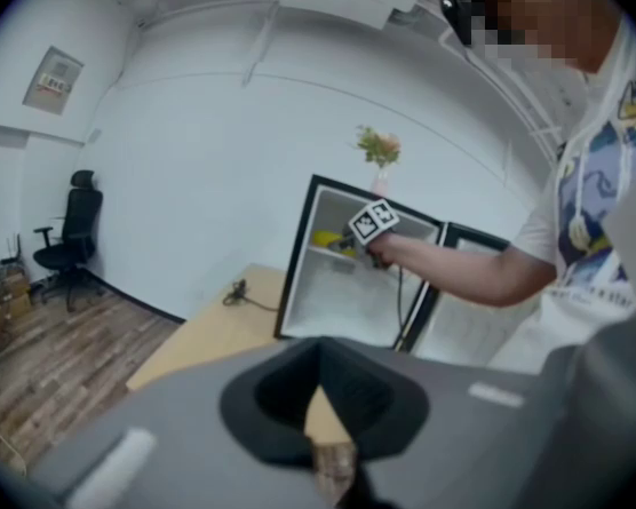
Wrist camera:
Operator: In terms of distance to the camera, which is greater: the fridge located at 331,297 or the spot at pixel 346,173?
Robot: the spot at pixel 346,173
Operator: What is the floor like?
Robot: brown wood-look planks
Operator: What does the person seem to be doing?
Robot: reaching into an open fridge with a gripper
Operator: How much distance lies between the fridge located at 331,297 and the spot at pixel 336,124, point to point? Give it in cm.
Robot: ~117.0 centimeters
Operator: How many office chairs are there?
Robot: one
